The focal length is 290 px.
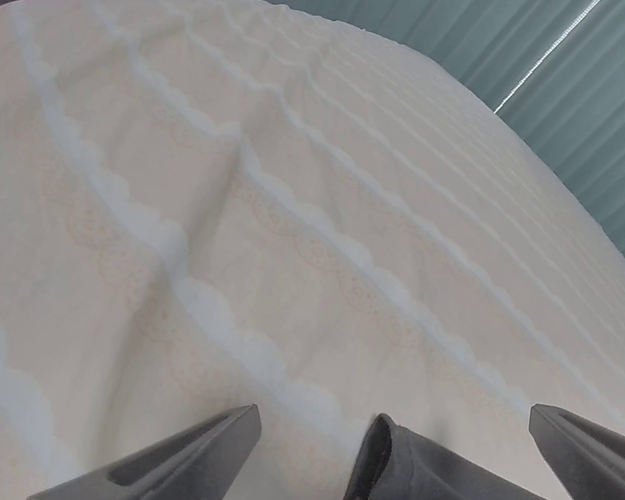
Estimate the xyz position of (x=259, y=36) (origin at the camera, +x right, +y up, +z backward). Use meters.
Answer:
(-0.075, 0.252, -0.319)

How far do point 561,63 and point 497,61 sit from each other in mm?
288

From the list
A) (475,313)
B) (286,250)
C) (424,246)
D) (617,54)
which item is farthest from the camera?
(617,54)

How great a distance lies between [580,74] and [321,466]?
60.92 inches

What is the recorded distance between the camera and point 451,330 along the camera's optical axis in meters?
0.159

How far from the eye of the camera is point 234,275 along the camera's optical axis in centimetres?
13.1

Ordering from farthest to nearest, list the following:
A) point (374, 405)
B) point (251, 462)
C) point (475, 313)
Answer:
point (475, 313) → point (374, 405) → point (251, 462)

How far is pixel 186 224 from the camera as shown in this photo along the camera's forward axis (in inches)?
5.21

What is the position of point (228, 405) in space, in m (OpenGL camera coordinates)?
(-0.032, -0.054, -0.099)

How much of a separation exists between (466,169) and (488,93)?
3.780ft

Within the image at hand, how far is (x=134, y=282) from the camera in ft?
0.356

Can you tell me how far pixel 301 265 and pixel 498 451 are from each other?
0.486 ft

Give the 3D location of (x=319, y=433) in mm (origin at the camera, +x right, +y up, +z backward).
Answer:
(0, -70, -103)

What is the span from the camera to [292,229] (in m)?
0.159

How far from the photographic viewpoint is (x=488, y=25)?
97.7cm

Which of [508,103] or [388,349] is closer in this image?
[388,349]

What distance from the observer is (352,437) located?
106 millimetres

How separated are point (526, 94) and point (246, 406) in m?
1.504

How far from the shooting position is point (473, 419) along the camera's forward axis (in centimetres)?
12.6

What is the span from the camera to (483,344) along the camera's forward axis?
0.531ft

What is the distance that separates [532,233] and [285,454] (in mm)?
375

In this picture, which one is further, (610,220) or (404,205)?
(610,220)

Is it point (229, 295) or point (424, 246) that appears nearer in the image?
point (229, 295)
